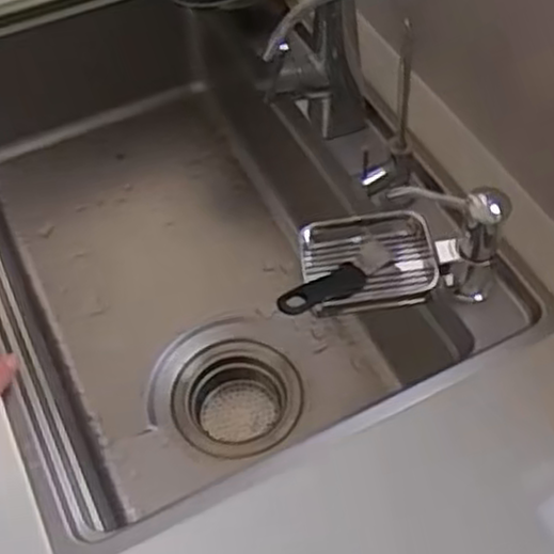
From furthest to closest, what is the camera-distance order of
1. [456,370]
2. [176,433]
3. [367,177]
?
[176,433] > [367,177] > [456,370]

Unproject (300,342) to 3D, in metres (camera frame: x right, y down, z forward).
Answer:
(0.027, 0.074, 0.953)

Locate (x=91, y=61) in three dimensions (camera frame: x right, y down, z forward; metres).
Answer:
(-0.242, -0.282, 1.076)

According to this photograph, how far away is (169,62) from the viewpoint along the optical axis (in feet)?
3.625

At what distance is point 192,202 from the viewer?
42.52 inches

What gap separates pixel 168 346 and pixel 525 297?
408 millimetres

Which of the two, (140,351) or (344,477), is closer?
(344,477)

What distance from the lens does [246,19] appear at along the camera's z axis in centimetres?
104.3

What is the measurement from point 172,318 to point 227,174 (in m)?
0.234

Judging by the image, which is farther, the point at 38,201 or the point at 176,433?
the point at 38,201

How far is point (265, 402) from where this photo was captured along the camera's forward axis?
997mm

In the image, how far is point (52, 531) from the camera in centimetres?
62.4

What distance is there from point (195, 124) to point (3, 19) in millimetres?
273

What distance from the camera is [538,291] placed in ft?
2.438

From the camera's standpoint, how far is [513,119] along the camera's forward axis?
2.762ft

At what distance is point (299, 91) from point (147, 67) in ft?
1.160

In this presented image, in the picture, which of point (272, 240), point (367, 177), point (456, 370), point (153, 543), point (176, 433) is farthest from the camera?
point (272, 240)

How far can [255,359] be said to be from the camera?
3.159 feet

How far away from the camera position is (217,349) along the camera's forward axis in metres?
0.961

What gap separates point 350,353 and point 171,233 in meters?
0.282

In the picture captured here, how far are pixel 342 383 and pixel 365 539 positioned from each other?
0.325 m

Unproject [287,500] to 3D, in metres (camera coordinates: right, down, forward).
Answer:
(0.008, 0.167, 0.627)

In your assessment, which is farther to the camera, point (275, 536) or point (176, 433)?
point (176, 433)
